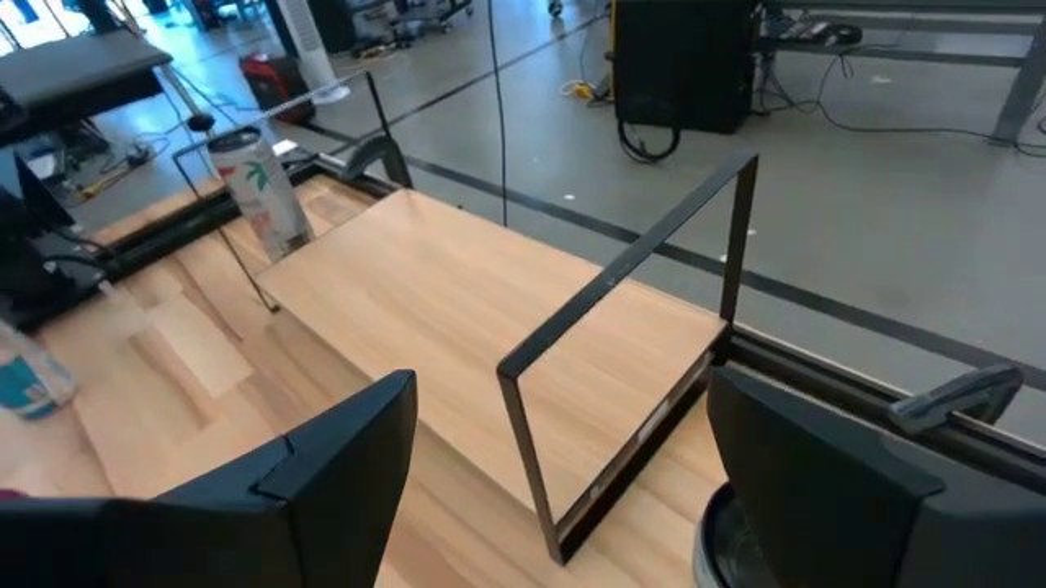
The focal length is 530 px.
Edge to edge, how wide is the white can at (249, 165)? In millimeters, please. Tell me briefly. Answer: To grasp the white can at (249, 165), the gripper must open about 57 mm.
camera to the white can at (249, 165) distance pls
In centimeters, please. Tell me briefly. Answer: The white can at (249, 165) has a depth from the camera of 51 cm.
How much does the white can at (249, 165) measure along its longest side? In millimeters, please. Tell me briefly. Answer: In real life, the white can at (249, 165) is about 128 mm long.
